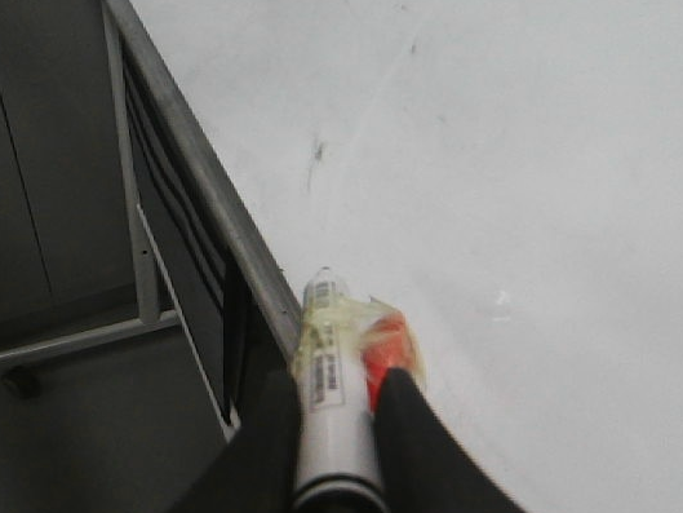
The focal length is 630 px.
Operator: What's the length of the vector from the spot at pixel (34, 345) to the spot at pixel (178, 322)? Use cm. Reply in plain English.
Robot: The actual distance between the spot at pixel (34, 345) and the spot at pixel (178, 322) is close to 26.7 cm.
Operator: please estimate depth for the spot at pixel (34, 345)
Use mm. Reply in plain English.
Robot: The estimated depth of the spot at pixel (34, 345) from the camera is 1203 mm.
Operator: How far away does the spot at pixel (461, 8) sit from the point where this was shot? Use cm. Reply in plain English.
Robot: The distance from the camera to the spot at pixel (461, 8) is 32.8 cm.
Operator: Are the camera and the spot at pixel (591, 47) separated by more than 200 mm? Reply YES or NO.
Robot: YES
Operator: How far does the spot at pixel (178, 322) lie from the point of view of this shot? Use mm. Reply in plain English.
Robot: The spot at pixel (178, 322) sits 1308 mm from the camera.
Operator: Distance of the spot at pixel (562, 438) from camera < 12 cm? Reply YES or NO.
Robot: NO
